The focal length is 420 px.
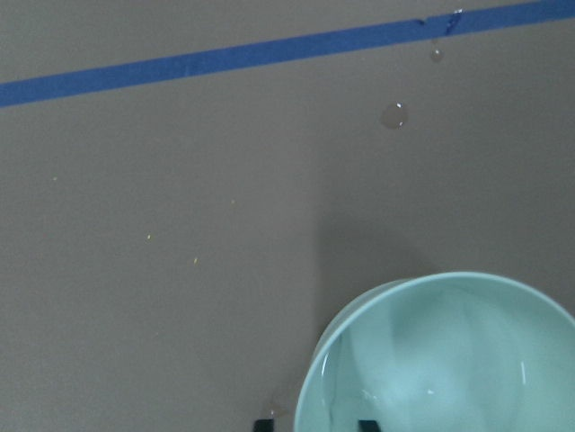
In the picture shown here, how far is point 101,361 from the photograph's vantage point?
187 mm

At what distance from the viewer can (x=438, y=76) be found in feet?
0.64

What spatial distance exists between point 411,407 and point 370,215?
0.302ft

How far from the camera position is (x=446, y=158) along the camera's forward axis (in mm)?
196

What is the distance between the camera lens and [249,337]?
0.19 m

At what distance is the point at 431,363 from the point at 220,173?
13.1cm

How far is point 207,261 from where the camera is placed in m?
0.19

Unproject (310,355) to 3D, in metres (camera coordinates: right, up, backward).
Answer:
(0.011, -0.065, -0.196)

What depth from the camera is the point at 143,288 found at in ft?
0.62

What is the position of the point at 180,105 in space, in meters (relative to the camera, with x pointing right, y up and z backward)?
(-0.048, 0.050, -0.187)

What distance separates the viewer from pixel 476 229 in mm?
199

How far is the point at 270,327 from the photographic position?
0.19 m

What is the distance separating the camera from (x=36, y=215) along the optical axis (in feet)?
0.60

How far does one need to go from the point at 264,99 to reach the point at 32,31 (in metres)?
0.10

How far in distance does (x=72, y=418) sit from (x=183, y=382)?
0.05 m

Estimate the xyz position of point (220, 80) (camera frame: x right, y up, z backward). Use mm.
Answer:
(-30, 62, -189)

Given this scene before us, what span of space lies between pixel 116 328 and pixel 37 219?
0.06 meters

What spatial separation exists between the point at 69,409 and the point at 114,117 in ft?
0.43
